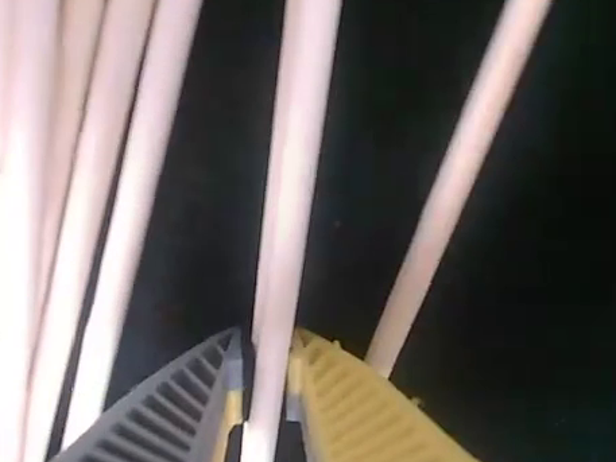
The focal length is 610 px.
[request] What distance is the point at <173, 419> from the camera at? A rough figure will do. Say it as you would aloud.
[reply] Ninety-nine millimetres
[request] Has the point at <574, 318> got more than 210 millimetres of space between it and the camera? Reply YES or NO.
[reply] NO
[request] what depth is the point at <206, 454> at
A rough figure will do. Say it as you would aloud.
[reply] Ninety-eight millimetres
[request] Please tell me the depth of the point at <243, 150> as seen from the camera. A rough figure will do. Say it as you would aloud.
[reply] One hundred sixteen millimetres
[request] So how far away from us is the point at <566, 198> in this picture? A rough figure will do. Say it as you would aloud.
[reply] One hundred seventeen millimetres
